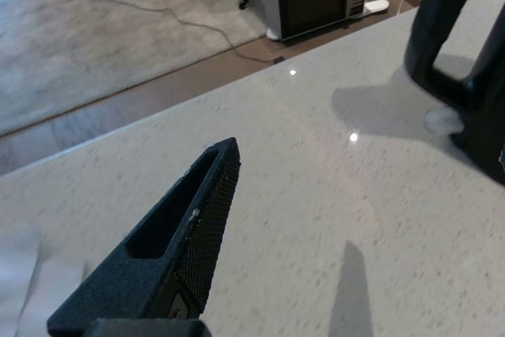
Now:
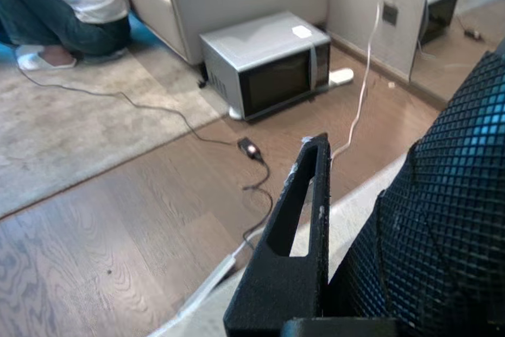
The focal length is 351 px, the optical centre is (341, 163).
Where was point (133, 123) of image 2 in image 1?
[179, 37]
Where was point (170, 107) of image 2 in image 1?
[212, 25]
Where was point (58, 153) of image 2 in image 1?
[115, 59]
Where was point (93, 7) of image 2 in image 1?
out of view
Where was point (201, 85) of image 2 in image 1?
[241, 5]
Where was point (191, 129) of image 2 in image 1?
[232, 46]
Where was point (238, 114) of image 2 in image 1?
[275, 35]
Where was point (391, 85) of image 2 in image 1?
hidden
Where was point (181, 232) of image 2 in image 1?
hidden
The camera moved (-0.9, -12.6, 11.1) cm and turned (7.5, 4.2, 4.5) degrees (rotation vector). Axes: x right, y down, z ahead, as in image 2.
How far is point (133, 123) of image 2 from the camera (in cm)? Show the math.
In image 1: (179, 37)
Lens distortion: small
With the camera's turn undone = (179, 37) rotated by (-7.5, -4.2, -4.5) degrees = (145, 97)
Shift in y = 97 − 123 = -26 px
Pixels from centre = 97 − 163 = -66 px
Depth = (focal length × move down − pixels from centre × move ahead) / shift = (351 × (-12.6) − (-66) × 11.1) / (-26) = (-4422.6 − (-732.6)) / (-26) = -3690 / (-26) = 141.9 cm
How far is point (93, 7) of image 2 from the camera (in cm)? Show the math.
In image 1: out of view, so can't triangulate
Estimated depth ≈ 149.6 cm
